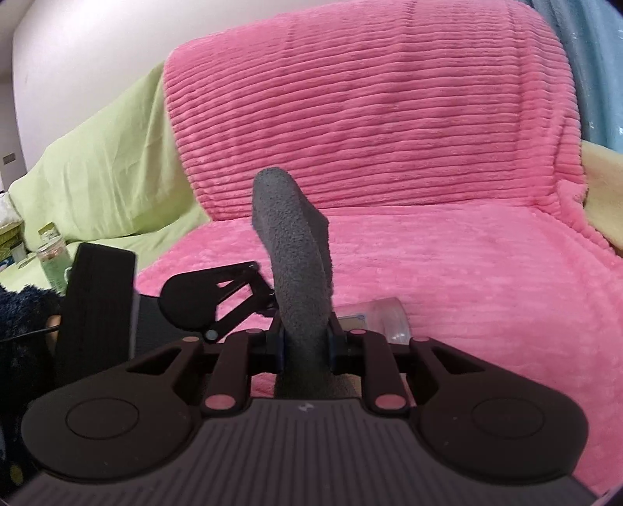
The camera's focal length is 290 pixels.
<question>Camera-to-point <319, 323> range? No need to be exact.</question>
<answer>111 mm</answer>
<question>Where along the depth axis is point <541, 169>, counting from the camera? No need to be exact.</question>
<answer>372 mm</answer>
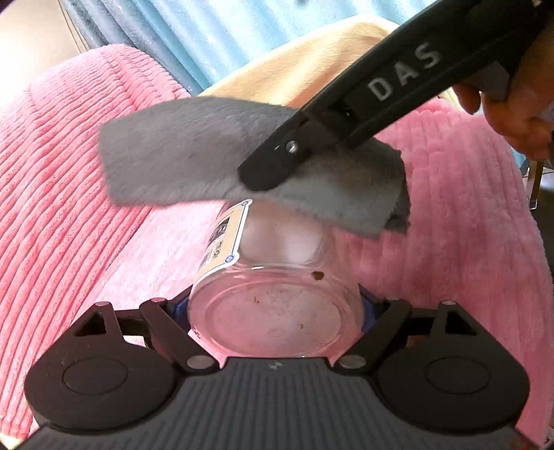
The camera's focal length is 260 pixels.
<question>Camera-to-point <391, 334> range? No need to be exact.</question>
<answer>73 mm</answer>
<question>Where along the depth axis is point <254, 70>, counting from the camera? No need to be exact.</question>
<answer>490 mm</answer>
